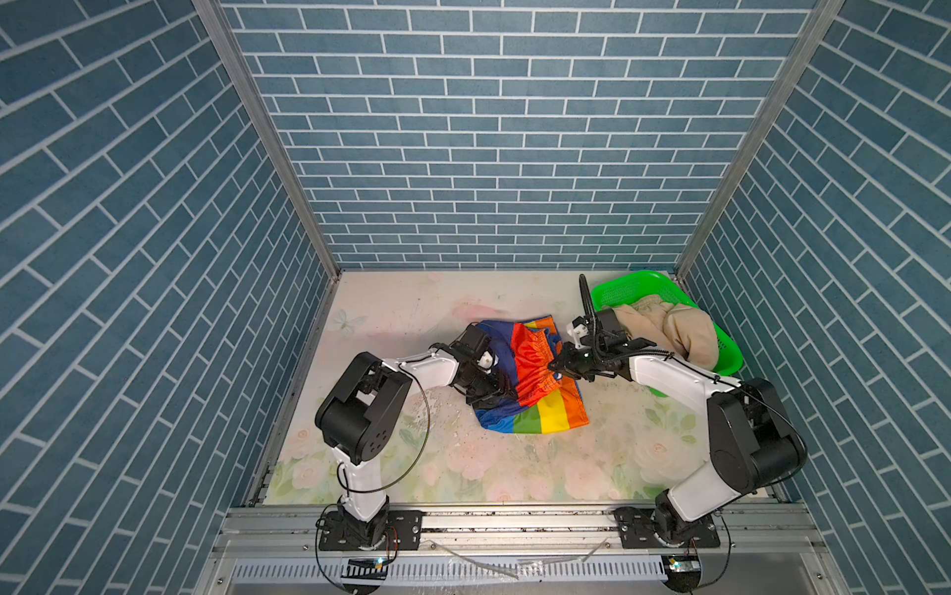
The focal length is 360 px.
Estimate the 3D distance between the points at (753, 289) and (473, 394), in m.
0.760
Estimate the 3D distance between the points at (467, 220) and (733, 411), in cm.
85.8
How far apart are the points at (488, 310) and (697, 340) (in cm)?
57.8
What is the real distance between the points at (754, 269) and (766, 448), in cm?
62.9
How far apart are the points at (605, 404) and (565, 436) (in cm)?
13.8
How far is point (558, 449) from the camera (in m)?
0.864
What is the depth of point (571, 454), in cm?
85.6
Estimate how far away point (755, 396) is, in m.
0.502
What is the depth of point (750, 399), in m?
0.511
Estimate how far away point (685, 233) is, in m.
1.179
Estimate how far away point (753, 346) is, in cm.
94.2
